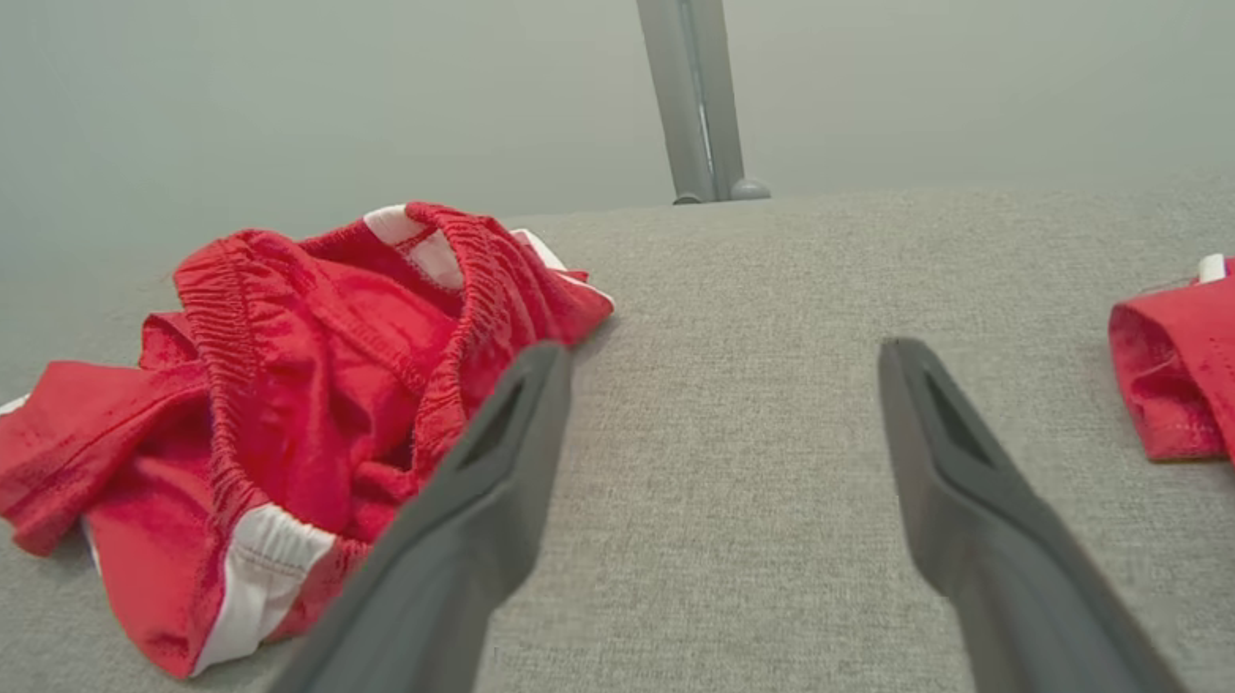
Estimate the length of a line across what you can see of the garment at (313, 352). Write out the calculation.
True size ≈ 16.0 cm
Edges: (101, 573), (452, 210)
Apparent size = √((452 − 101)² + (573 − 210)²) = 505 px
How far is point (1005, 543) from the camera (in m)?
0.08
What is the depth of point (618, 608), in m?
0.22
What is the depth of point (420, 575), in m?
0.07
